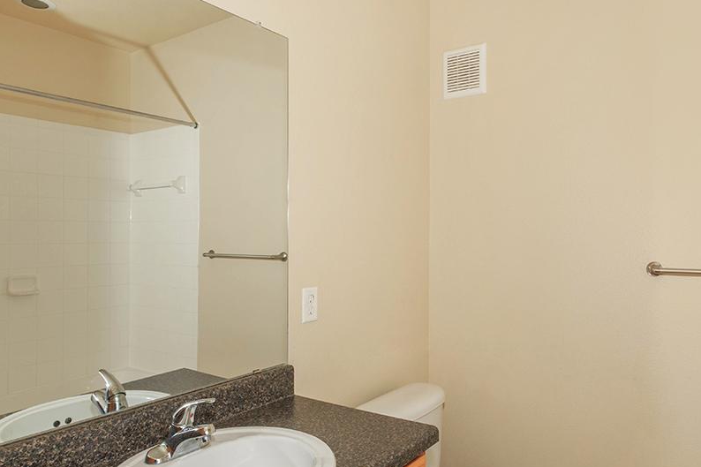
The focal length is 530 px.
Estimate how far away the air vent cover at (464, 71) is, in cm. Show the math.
Endpoints: (464, 47), (464, 96)
True size ≈ 20.6 cm
Size in the image = 96 - 47 = 49 px
Distance = focal length × true size / size in the image = 530 × 20.6 / 49 = 222.8 cm
